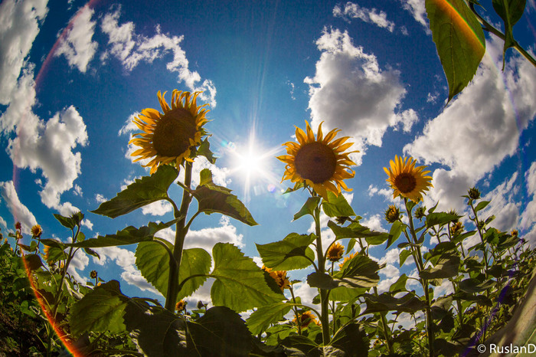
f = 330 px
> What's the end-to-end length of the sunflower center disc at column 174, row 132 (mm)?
~117 millimeters.
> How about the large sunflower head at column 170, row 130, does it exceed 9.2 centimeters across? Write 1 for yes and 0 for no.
1
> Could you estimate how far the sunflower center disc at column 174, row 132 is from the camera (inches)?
~29.5 inches.
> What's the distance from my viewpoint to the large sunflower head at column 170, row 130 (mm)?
~765 millimeters.
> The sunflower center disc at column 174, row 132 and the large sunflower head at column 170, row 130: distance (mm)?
~21 millimeters.
